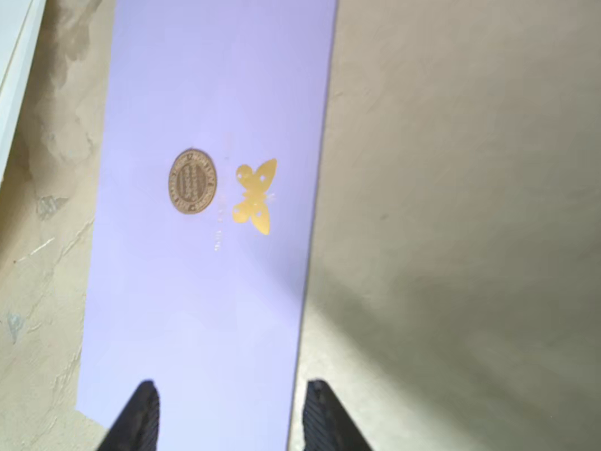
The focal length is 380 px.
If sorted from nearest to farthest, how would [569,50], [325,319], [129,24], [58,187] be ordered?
1. [569,50]
2. [325,319]
3. [129,24]
4. [58,187]

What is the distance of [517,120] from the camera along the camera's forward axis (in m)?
0.114

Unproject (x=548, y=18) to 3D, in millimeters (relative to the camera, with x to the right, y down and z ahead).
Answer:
(64, -52, 111)

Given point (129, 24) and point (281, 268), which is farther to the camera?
point (129, 24)

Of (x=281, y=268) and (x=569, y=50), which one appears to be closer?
(x=569, y=50)

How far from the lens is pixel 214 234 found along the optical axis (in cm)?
14.8

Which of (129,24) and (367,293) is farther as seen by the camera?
(129,24)

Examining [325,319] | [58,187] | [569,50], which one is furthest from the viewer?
[58,187]

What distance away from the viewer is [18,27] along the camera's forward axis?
0.613 feet

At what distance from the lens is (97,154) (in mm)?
170

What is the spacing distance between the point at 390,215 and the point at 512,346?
0.146ft

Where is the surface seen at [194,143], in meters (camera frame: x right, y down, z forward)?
(-0.045, -0.032, 0.150)

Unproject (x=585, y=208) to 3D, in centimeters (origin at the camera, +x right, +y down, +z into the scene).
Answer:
(7.0, -0.5, 11.1)

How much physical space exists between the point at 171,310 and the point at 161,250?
2.4 cm

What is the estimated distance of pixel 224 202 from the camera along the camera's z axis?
14.6cm

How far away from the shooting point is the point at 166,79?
0.154 meters

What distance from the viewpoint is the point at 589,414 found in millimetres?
112

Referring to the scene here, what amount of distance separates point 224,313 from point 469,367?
0.081 m

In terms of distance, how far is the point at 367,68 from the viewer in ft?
0.416

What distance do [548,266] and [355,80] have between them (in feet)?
0.237

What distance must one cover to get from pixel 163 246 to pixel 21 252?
4.25 inches

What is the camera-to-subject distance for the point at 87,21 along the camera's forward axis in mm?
172
